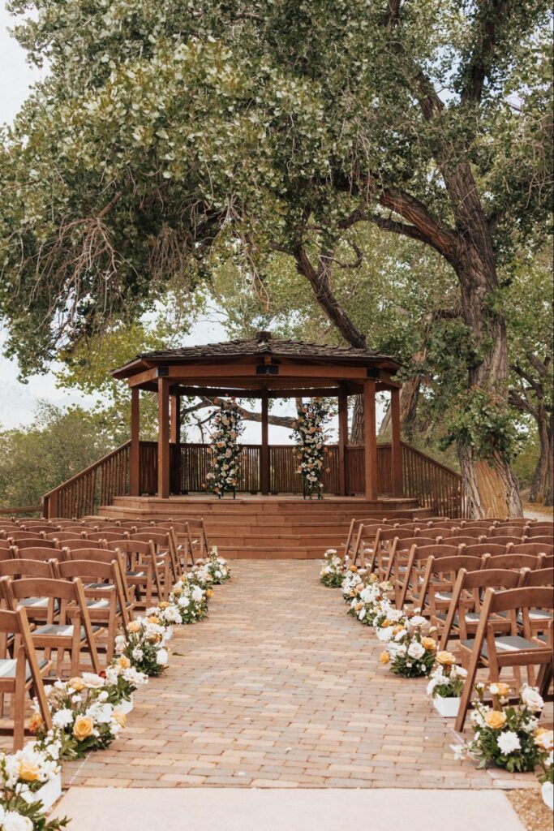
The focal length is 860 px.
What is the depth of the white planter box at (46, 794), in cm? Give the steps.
Edges: (34, 799), (61, 775)
Physical size ≈ 16.8 cm
Apparent size = √((61 - 34)² + (799 - 775)²) = 36 px
Depth = focal length × physical size / apparent size = 860 × 16.8 / 36 = 401.3 cm
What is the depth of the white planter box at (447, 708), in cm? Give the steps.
Edges: (432, 703), (460, 703)
Physical size ≈ 18.4 cm
Apparent size = 460 - 432 = 28 px
Depth = focal length × physical size / apparent size = 860 × 18.4 / 28 = 565.1 cm
